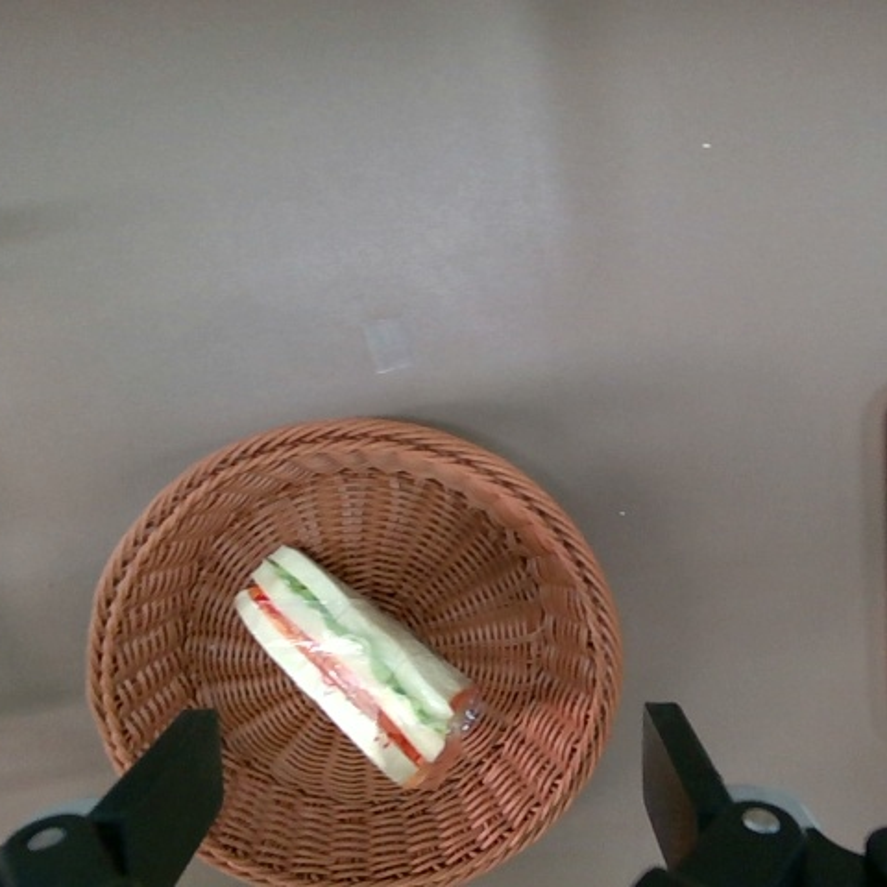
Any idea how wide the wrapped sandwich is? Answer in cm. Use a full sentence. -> To grasp the wrapped sandwich, the gripper must open about 5.6 centimeters.
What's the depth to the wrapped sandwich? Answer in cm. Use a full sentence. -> The wrapped sandwich sits 36.2 centimeters from the camera.
